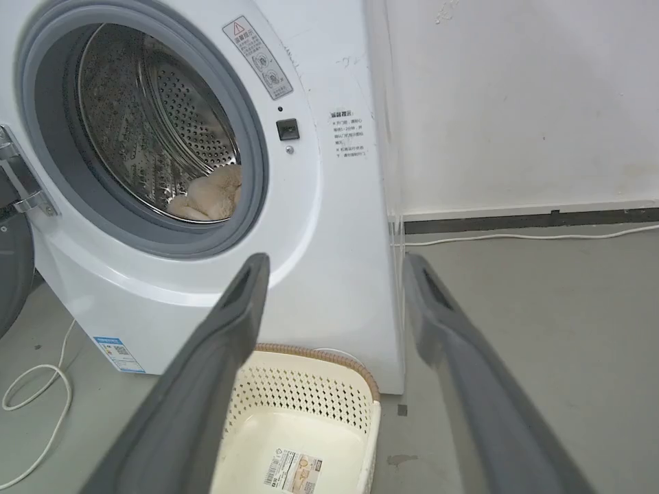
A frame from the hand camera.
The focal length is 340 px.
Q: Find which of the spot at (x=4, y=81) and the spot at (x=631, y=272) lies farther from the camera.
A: I'd go with the spot at (x=631, y=272).
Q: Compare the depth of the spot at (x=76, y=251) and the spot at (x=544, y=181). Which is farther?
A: The spot at (x=544, y=181) lies farther out.
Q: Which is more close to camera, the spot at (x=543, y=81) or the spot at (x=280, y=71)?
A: It's the spot at (x=280, y=71).
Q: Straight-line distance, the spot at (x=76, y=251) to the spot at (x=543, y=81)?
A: It comes to 0.963 m.
